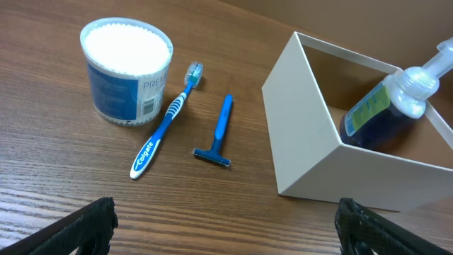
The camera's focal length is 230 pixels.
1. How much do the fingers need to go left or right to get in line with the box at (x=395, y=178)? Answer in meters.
I'd say 0.167 meters right.
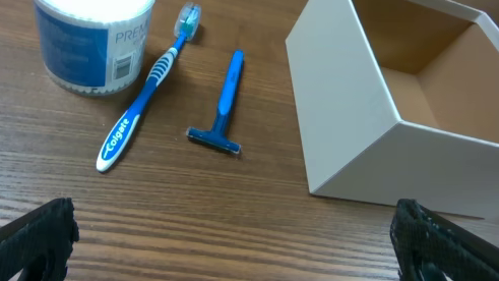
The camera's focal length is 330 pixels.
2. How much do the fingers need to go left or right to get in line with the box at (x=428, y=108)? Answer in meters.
I'd say 0.224 meters right.
